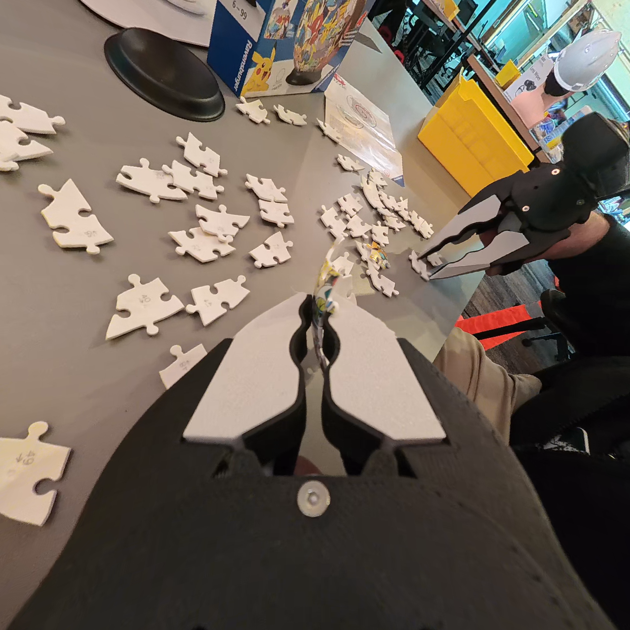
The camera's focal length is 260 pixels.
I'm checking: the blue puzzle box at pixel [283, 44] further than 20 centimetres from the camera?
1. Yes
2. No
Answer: 1. Yes
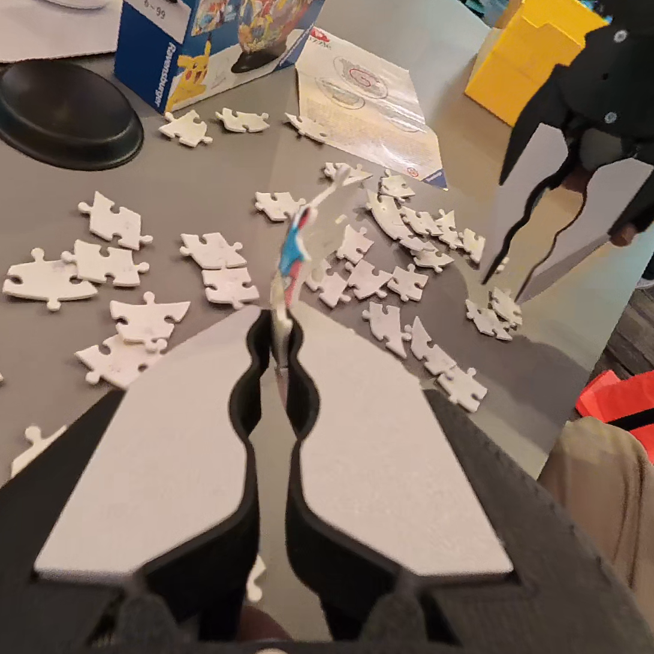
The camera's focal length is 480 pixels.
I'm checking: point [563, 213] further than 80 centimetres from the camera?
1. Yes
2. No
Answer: 2. No
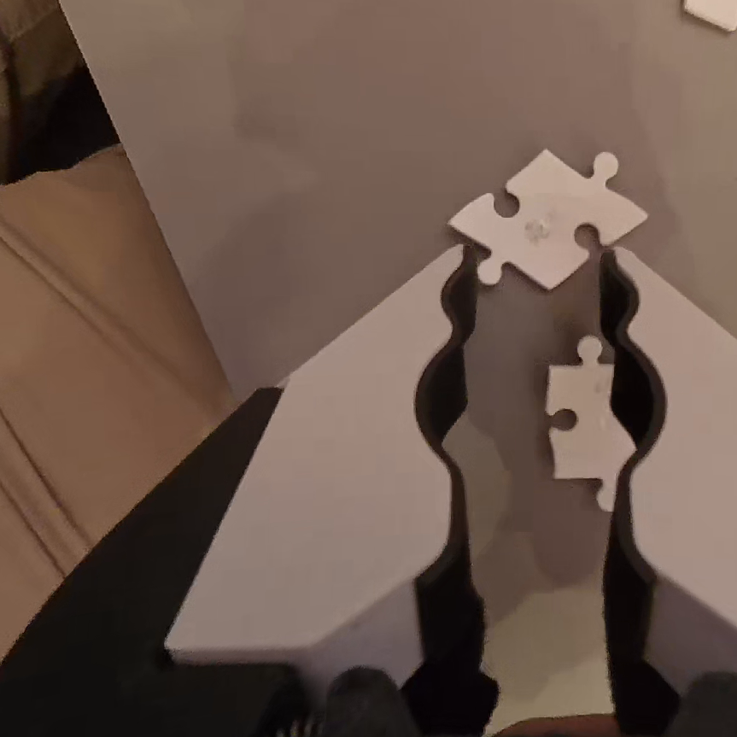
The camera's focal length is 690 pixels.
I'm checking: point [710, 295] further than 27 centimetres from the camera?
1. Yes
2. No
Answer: 2. No
